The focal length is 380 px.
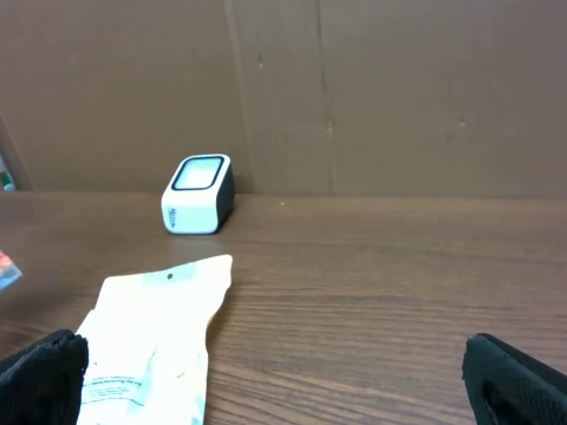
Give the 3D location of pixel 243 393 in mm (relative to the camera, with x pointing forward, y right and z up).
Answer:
(310, -32, -147)

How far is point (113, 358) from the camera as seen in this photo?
0.32 metres

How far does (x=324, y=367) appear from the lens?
0.32 m

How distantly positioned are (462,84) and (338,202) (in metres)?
0.24

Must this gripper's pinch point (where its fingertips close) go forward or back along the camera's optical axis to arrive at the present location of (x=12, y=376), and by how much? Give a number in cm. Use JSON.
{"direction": "back", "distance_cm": 2.5}

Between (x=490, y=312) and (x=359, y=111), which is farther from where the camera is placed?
(x=359, y=111)

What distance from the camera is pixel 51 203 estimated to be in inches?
31.67

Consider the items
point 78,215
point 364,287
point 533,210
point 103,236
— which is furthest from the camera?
point 78,215

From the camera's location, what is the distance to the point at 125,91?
72.4 centimetres

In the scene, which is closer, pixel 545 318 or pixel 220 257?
pixel 545 318

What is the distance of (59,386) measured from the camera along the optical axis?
8.3cm

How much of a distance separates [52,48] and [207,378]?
0.74 m

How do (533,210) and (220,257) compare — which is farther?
(533,210)

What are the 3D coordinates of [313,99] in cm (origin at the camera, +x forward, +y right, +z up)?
(59.8, 4.7, 17.6)

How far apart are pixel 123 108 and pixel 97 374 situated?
576 millimetres

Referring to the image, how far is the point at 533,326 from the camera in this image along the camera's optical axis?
334 mm

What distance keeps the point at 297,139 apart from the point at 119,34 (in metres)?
0.37

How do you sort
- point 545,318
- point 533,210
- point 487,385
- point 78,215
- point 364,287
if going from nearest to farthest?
point 487,385 → point 545,318 → point 364,287 → point 533,210 → point 78,215

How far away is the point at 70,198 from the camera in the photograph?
2.668ft

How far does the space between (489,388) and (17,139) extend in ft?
3.63

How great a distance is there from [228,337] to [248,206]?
314 millimetres

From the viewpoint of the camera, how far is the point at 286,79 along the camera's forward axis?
600 millimetres

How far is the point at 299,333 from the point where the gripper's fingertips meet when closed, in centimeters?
28.1

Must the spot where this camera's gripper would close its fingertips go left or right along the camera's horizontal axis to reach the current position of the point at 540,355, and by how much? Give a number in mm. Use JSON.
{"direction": "right", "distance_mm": 207}

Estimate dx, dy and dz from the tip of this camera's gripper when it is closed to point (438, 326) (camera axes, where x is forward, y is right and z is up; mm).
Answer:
(255, 142, -70)

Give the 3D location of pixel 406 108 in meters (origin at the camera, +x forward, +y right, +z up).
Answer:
(0.556, 0.180, 0.152)

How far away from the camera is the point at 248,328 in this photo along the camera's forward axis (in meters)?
0.38
